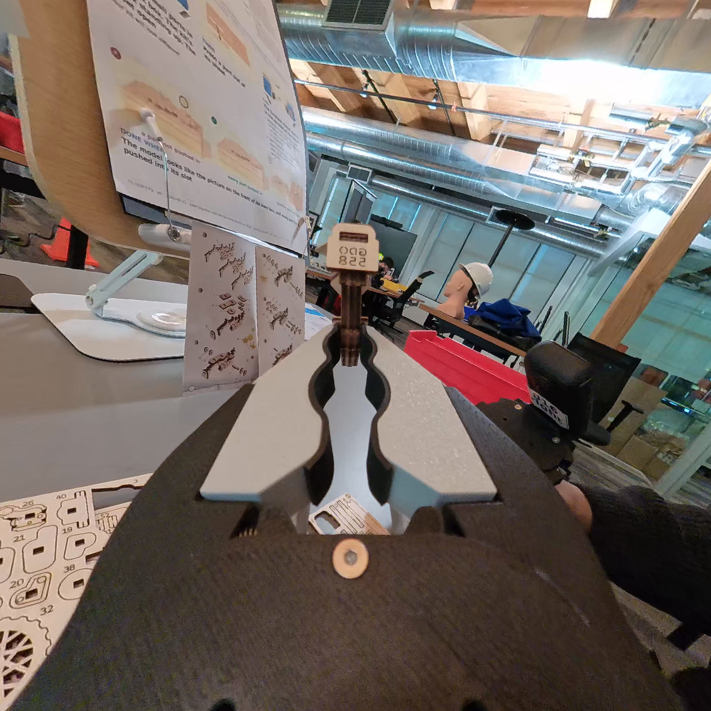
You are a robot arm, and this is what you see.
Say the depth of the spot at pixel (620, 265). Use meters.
4.774 meters or so.

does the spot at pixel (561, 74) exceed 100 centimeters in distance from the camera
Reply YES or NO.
YES

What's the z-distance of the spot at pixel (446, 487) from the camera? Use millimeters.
65 millimeters or so.

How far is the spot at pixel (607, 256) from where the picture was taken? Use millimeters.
Looks like 4498 millimeters.

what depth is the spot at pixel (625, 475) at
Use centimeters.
It's 321.6 centimeters away.

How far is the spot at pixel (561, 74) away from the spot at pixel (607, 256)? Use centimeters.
Around 339.7 centimeters.

